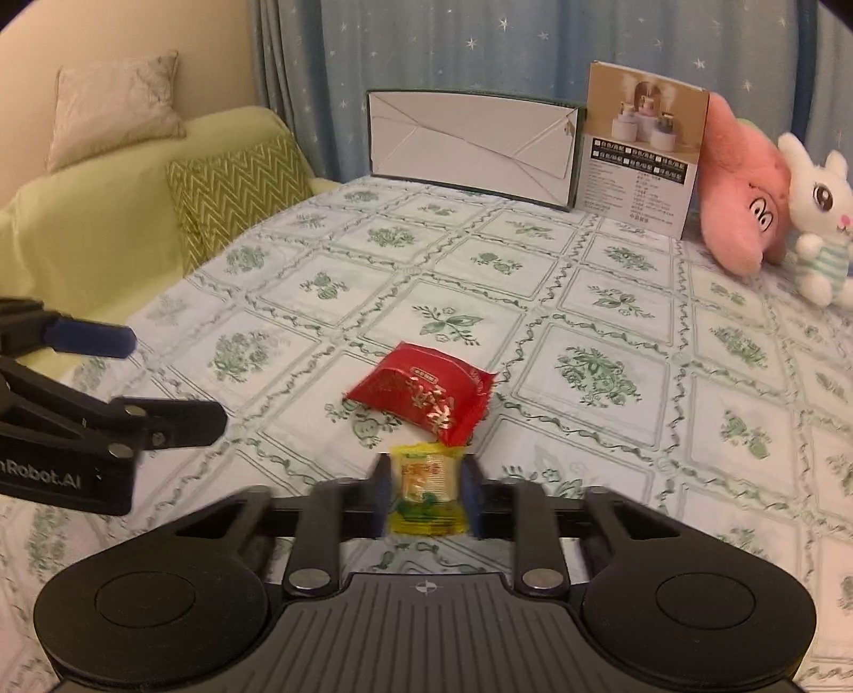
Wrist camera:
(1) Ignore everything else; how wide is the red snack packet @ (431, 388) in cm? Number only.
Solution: 3.5
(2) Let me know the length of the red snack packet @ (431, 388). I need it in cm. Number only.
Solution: 5.3
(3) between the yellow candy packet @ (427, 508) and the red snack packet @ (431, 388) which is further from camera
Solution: red snack packet
